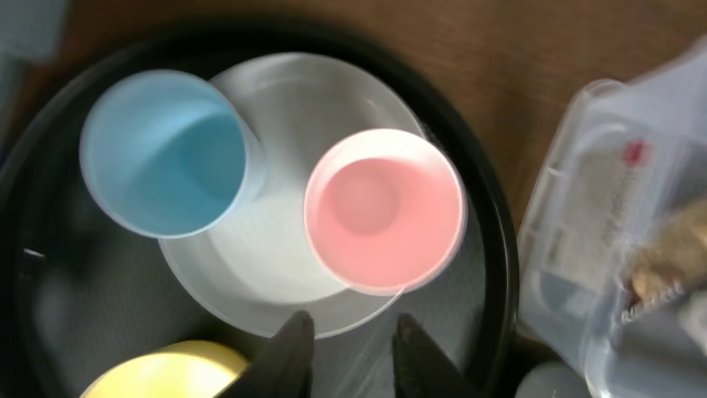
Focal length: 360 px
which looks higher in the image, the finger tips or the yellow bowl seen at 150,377 The finger tips.
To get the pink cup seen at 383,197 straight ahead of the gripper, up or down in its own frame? down
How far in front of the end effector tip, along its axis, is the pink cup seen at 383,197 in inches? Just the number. 6.2
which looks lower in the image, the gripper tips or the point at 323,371 The point at 323,371.
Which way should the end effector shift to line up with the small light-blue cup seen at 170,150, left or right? left
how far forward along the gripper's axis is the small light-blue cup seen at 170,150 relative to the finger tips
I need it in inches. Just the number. 5.5
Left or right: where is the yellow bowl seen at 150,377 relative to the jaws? left
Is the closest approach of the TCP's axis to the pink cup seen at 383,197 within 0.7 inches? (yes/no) No.
